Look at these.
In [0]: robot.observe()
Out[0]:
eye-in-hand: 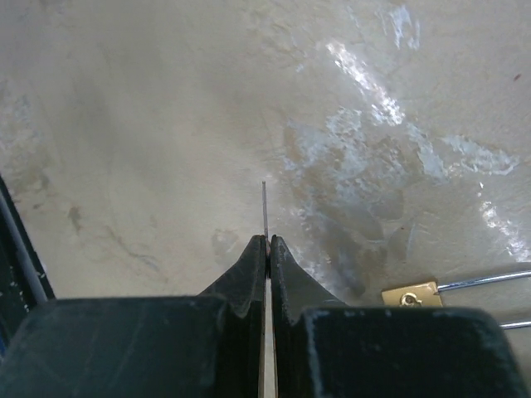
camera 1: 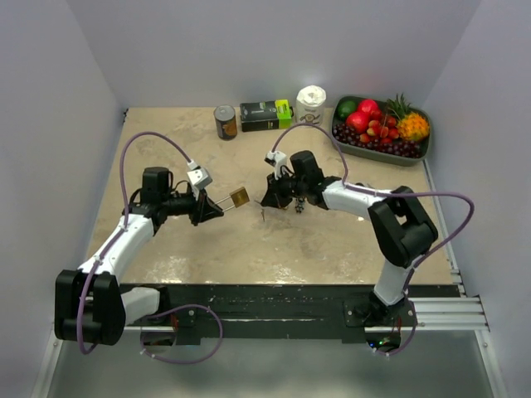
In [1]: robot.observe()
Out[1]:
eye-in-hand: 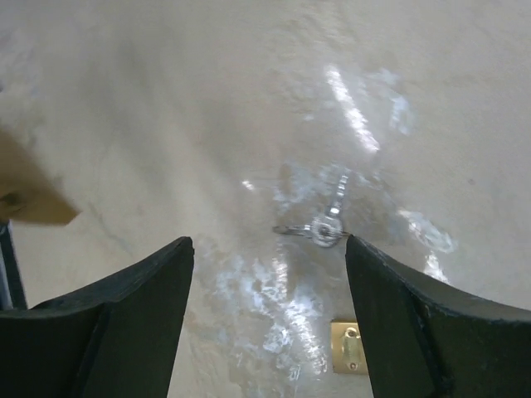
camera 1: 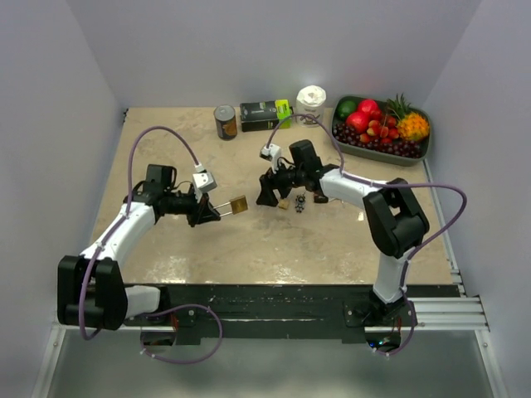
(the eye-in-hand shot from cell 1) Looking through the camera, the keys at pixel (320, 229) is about 0.210 meters away.
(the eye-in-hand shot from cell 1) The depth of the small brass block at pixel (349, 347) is 0.189 meters.
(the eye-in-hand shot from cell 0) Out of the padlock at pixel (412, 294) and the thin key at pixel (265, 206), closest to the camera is the padlock.
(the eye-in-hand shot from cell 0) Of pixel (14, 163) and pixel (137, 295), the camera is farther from pixel (14, 163).
